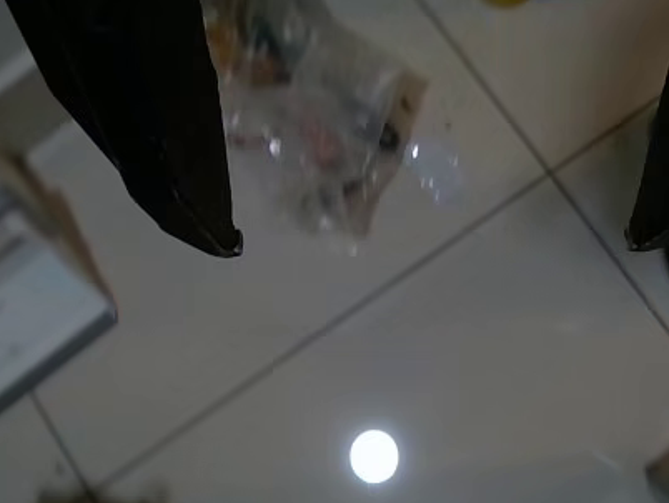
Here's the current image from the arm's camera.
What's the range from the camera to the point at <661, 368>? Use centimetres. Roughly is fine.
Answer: About 62 centimetres
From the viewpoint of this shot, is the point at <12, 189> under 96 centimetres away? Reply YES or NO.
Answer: YES
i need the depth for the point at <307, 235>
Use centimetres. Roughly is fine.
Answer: About 69 centimetres
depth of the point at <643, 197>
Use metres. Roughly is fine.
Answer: About 0.11 metres
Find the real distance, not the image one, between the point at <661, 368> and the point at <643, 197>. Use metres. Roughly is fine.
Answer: About 0.59 metres
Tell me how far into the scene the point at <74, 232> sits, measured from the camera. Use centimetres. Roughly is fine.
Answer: About 71 centimetres
